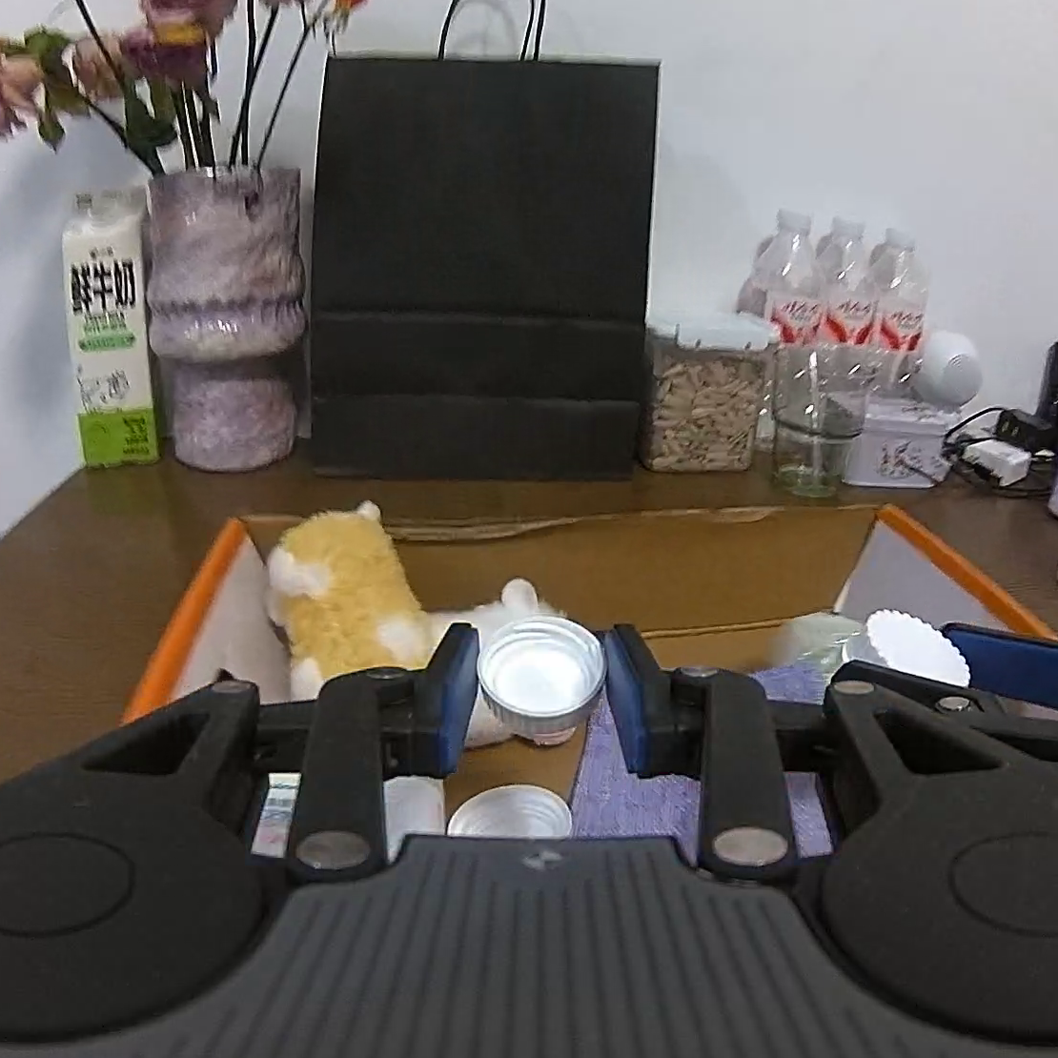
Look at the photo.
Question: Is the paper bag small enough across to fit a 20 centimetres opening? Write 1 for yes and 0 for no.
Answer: 0

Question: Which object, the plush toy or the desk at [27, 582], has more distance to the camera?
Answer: The desk.

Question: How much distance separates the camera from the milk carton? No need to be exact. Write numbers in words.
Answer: Fifty centimetres.

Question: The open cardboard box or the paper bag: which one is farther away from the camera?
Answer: The paper bag.

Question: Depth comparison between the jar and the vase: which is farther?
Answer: The jar.

